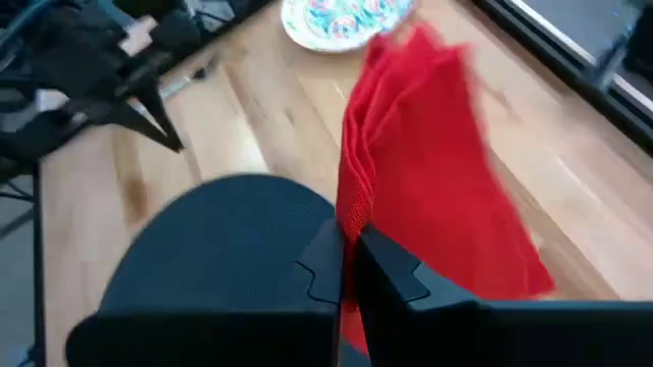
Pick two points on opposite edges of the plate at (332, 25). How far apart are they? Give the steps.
Real span ≈ 16.5 cm
Opposite edges: (284, 26), (395, 26)
Span in pixels = 395 - 284 = 111 px
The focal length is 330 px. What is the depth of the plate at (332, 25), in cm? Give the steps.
Depth = focal length * real span / span in pixels = 330 * 16.5 / 111 = 49.1 cm
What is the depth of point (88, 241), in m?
0.49
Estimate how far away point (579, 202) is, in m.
0.31
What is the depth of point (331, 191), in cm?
39.5
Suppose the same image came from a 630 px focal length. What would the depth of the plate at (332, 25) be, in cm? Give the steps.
Depth = focal length * real span / span in pixels = 630 * 16.5 / 111 = 93.6 cm
